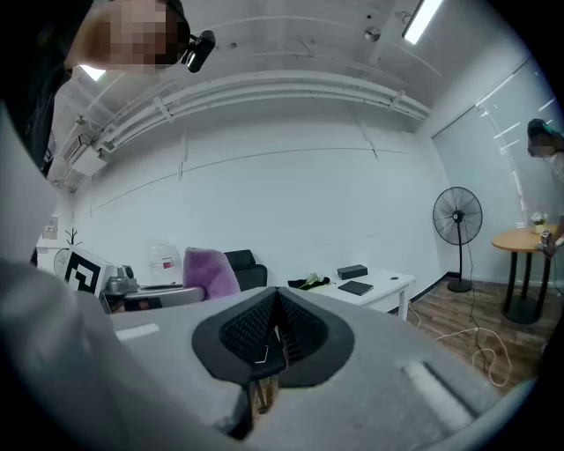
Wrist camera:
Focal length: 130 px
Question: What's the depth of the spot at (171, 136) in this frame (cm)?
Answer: 132.7 cm

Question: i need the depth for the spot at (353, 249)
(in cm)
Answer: 127.3 cm

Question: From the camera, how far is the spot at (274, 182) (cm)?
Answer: 130.6 cm

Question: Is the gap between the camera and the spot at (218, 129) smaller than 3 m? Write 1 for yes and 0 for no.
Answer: 1

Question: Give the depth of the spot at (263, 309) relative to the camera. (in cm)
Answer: 8.5 cm

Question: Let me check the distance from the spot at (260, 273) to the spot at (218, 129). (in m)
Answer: 1.702 m

